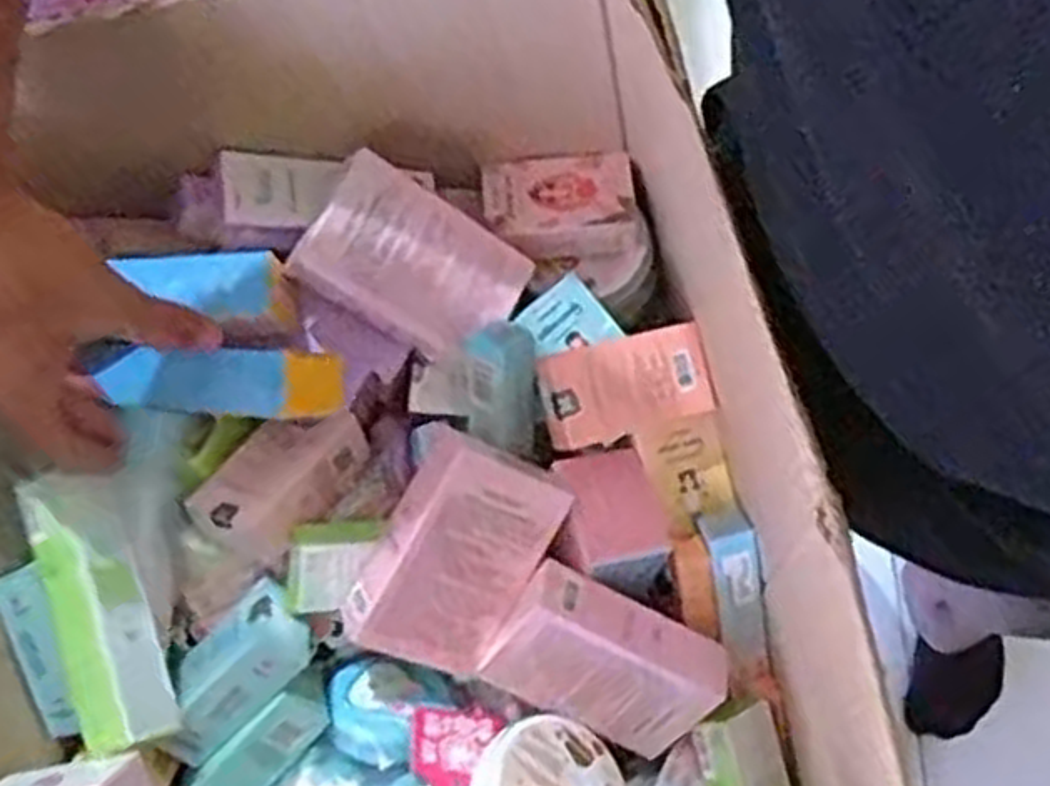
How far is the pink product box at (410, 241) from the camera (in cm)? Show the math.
Edge pixels: (327, 204), (509, 317)
Real size ~ 10.8 cm
Apparent size = sqrt((509 - 327)**2 + (317 - 204)**2) = 214 px
Focal length ~ 1140 px
Distance from the camera = focal length * real size / apparent size = 1140 * 10.8 / 214 = 57.5 cm
